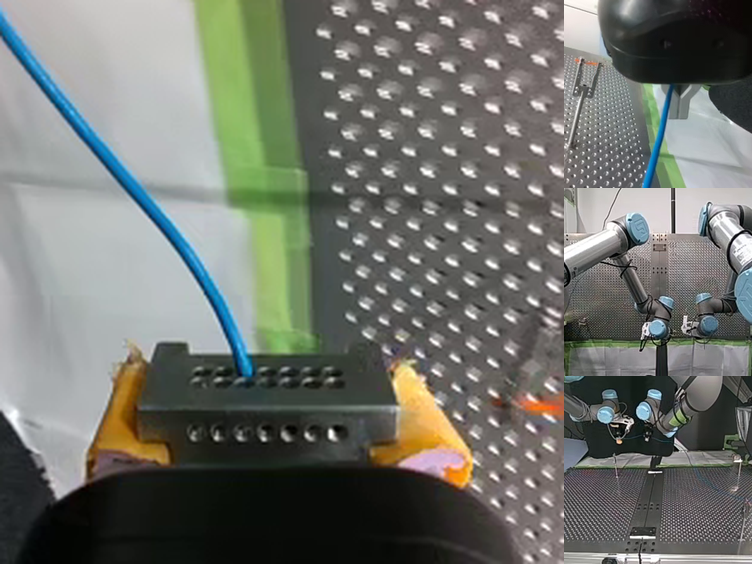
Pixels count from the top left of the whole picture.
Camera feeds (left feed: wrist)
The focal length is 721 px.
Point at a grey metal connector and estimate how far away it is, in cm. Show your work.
Pixel: (267, 390)
Edge pixels: (138, 404), (394, 404)
Size in pixels = 394 − 138 = 256 px
Physical size ≈ 4.1 cm
Depth = focal length × physical size / size in pixels = 721 × 4.1 / 256 = 11.5 cm
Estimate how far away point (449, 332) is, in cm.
39.9
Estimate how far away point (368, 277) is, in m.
0.407
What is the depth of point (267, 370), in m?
0.122
